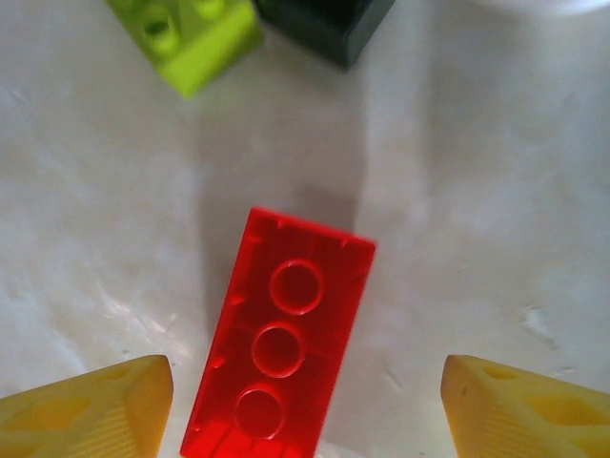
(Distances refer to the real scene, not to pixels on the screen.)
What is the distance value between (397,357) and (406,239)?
0.112ft

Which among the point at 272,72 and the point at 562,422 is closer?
the point at 562,422

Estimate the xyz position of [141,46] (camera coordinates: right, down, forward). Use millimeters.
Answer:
(-44, -51, 101)

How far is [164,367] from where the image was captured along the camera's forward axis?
0.293 feet

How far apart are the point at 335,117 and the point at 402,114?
0.02m

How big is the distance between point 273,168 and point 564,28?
9.3cm

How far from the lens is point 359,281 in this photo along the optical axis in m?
0.09

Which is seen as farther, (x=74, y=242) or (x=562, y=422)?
(x=74, y=242)

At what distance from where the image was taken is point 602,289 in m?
0.10

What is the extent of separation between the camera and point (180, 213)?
118 millimetres

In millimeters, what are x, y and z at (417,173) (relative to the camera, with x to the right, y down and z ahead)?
(33, -17, 109)

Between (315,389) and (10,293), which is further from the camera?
(10,293)

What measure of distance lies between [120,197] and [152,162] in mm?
15

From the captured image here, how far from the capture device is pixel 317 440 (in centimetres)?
8.9

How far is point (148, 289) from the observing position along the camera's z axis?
11.8cm

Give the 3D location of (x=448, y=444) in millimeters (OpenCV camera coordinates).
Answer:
(41, 60, 105)

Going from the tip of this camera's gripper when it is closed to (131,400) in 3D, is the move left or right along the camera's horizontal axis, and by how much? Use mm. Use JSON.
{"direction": "left", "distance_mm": 35}

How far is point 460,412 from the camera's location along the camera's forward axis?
84 millimetres

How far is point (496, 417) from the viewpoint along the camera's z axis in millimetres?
69

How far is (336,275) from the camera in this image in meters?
0.09

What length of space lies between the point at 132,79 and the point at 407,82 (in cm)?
8.8

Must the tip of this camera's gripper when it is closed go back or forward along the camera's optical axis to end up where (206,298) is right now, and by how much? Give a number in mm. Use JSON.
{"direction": "forward", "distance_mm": 22}

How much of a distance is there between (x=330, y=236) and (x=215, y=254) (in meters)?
0.04

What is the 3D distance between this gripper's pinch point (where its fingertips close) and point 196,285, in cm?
4.5

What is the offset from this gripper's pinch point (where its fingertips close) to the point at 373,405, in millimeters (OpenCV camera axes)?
(19, 15, 15)
